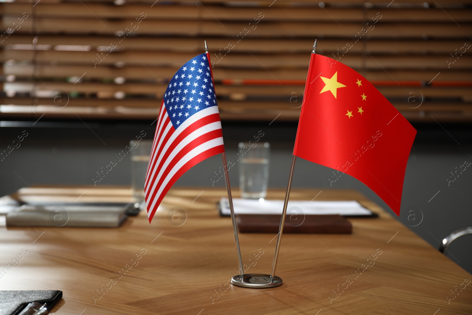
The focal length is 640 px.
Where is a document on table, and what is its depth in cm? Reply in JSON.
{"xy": [296, 207], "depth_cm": 130.2}
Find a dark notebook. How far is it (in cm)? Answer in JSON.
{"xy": [293, 224], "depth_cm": 114.3}
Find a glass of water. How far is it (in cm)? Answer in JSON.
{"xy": [139, 166], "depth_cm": 132.7}
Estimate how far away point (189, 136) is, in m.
0.91
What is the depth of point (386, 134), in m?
0.91
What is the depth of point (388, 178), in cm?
90.6
